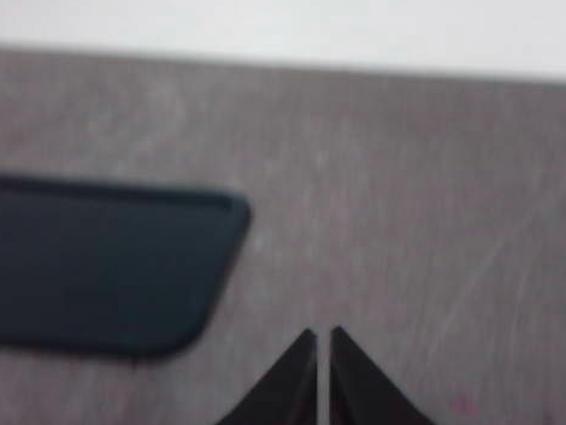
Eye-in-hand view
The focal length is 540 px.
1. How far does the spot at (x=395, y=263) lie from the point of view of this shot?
Around 341 millimeters
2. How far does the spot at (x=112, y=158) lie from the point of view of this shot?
Around 465 millimeters
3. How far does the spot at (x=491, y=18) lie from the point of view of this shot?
Around 628 millimeters
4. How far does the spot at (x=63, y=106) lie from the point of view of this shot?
Around 562 millimeters
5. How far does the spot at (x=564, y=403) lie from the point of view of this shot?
Around 249 millimeters
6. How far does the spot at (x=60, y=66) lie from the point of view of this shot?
Around 671 millimeters
